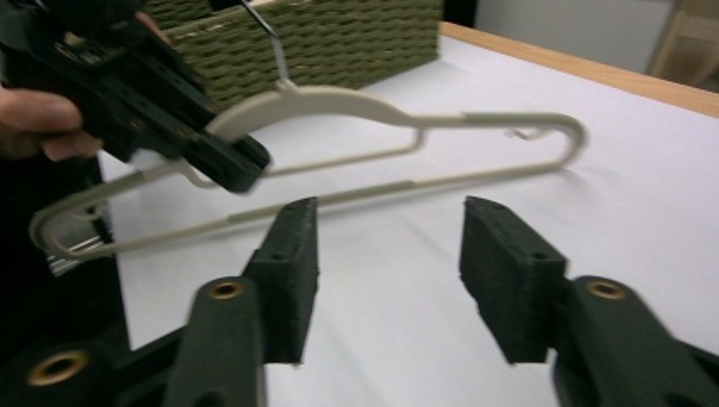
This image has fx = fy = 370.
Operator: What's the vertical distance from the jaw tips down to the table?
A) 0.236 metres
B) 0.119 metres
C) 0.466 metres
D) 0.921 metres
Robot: B)
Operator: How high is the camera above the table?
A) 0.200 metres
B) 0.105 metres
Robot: A)
